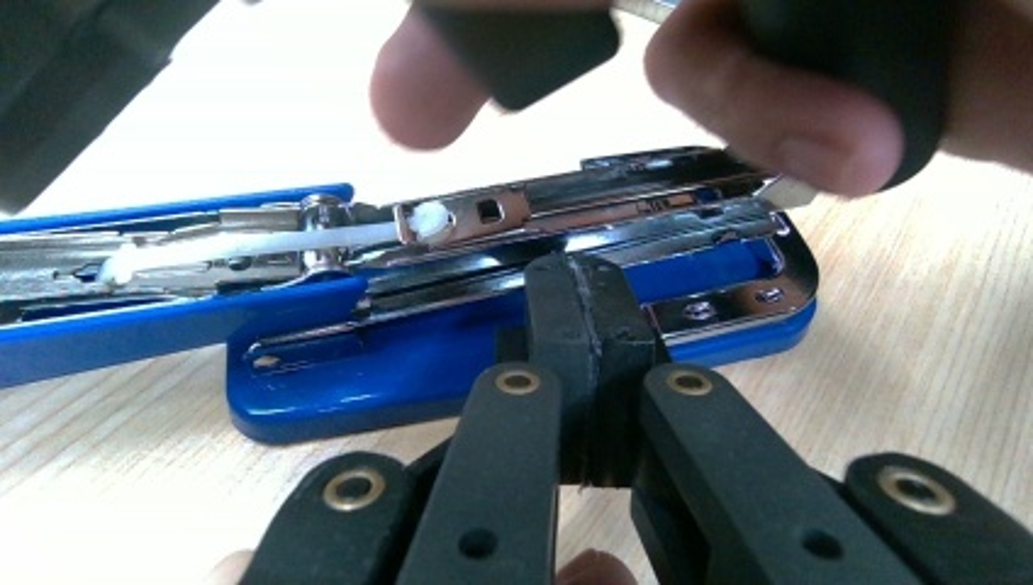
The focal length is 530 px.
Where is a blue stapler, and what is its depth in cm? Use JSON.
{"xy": [356, 298], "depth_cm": 9.4}
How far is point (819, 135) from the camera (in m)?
0.068
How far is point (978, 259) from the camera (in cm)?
14.9
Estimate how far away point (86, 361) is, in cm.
8.8
